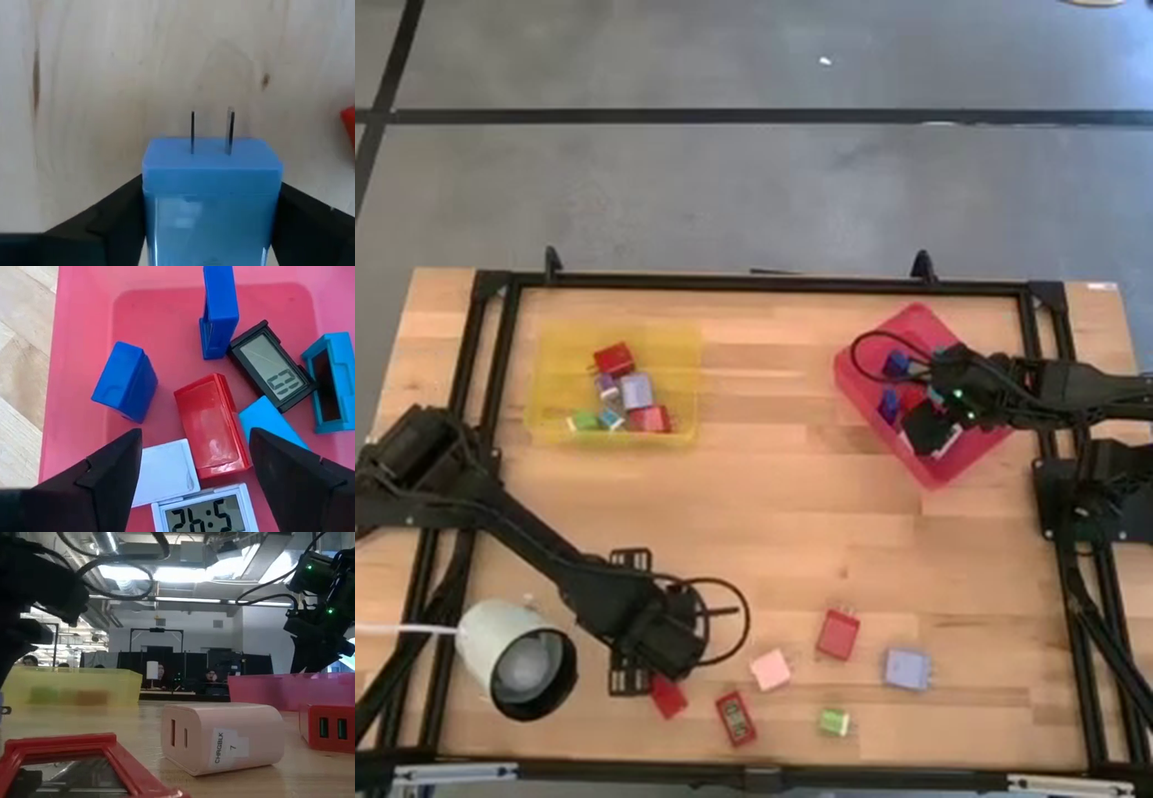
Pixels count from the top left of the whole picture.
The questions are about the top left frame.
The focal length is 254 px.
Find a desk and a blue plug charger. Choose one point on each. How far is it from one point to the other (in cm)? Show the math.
Desk: pixel (84, 91), depth ≈ 9.7 cm
Blue plug charger: pixel (211, 192), depth ≈ 8.0 cm
Gap in the image plane ≈ 5.8 cm
Depth gap = 9.7 - 8.0 = 1.7 cm
Straight-line distance = √(gap in the image plane² + depth gap²) = √(5.8² + 1.7²) = 6.0 cm
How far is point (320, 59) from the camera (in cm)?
9.1
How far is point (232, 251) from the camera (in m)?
0.09
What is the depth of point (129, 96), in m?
0.10
